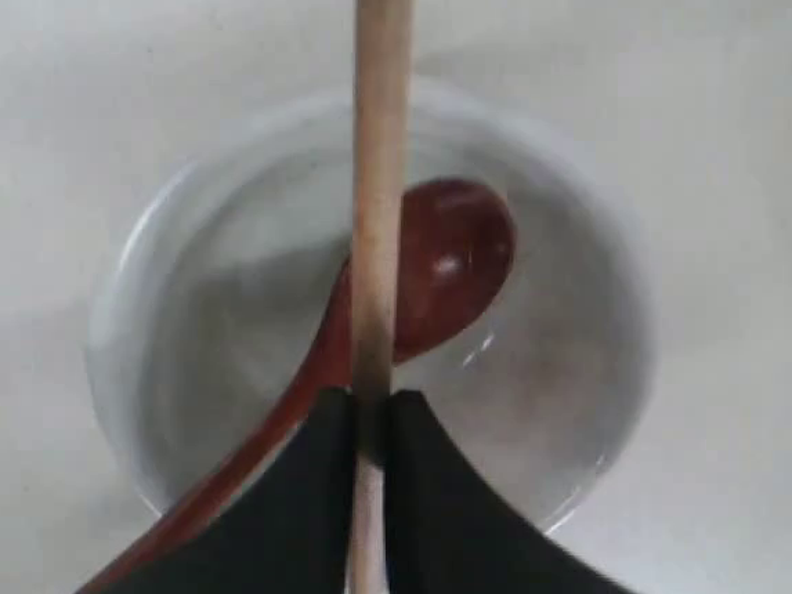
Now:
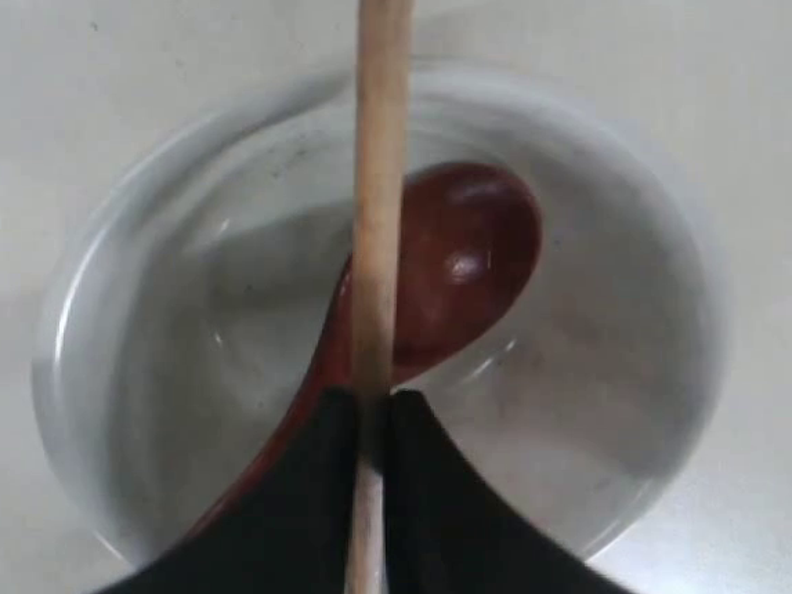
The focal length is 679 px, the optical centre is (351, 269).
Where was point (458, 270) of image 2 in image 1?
[442, 273]
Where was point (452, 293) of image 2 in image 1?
[436, 293]
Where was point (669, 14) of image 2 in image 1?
[628, 63]
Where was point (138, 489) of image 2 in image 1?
[160, 445]
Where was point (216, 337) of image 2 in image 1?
[230, 324]
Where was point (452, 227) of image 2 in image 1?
[437, 233]
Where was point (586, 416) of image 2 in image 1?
[549, 404]
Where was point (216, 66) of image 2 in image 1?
[243, 91]
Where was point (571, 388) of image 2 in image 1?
[538, 381]
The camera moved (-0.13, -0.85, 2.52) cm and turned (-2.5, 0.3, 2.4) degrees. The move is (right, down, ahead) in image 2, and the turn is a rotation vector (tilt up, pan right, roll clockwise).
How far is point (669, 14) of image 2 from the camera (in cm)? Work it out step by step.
In image 1: (628, 63)
Lens distortion: small
Without the rotation = (628, 63) rotated by (2.5, -0.3, -2.4) degrees = (618, 19)
Parallax in x = 618 - 669 = -51 px
Pixels from centre = 618 - 351 = 267 px
Depth = (focal length * move right - pixels from centre * move ahead) / parallax = (679 * (-0.13) - 267 * 2.52) / (-51) = (-88.27 - 672.84) / (-51) = -761.11 / (-51) = 14.9 cm
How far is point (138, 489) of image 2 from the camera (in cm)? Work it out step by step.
In image 1: (160, 445)
Lens distortion: small
Without the rotation = (160, 445) rotated by (2.5, -0.3, -2.4) degrees = (165, 422)
Parallax in y = 422 - 489 = -67 px
Pixels from centre = 422 - 269 = 153 px
Depth = (focal length * move down - pixels from centre * move ahead) / parallax = (679 * (-0.85) - 153 * 2.52) / (-67) = (-577.15 - 385.56) / (-67) = -962.71 / (-67) = 14.4 cm
